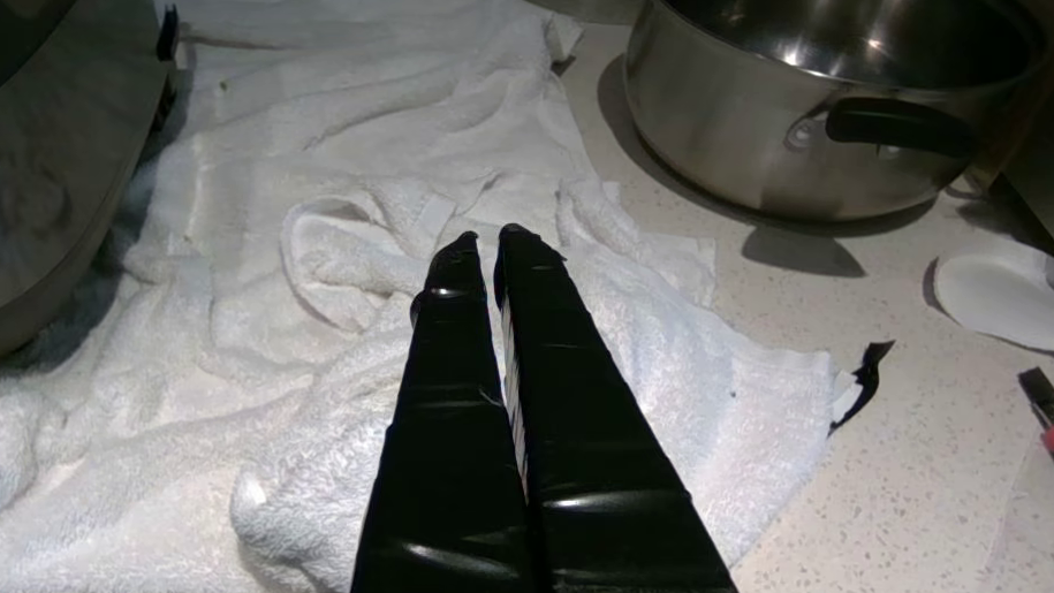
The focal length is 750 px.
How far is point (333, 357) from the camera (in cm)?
37.2
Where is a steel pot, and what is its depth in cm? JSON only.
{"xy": [896, 36], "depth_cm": 56.2}
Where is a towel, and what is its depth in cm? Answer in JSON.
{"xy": [139, 465], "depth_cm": 32.6}
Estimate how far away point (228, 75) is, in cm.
56.4
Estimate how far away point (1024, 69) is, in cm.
44.2
